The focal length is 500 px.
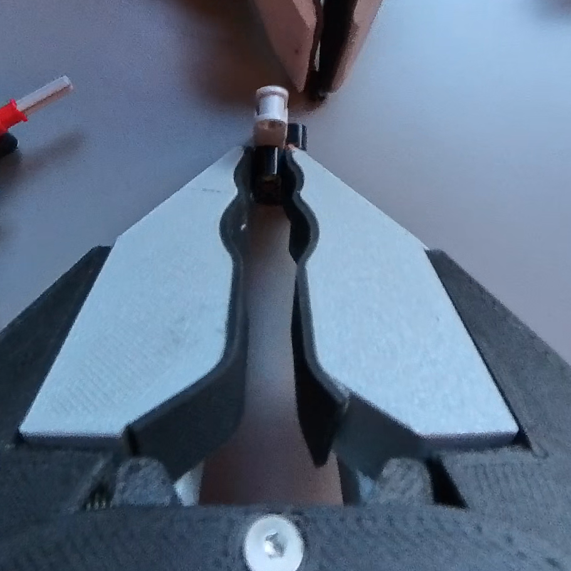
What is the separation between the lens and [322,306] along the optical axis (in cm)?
8.5

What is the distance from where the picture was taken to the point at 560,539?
0.200 ft

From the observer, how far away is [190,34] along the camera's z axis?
0.154 m

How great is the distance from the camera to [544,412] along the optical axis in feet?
0.237

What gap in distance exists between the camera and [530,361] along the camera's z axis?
0.078m

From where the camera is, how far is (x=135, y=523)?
0.056m

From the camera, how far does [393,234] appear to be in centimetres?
10.0

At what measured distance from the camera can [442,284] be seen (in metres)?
0.090
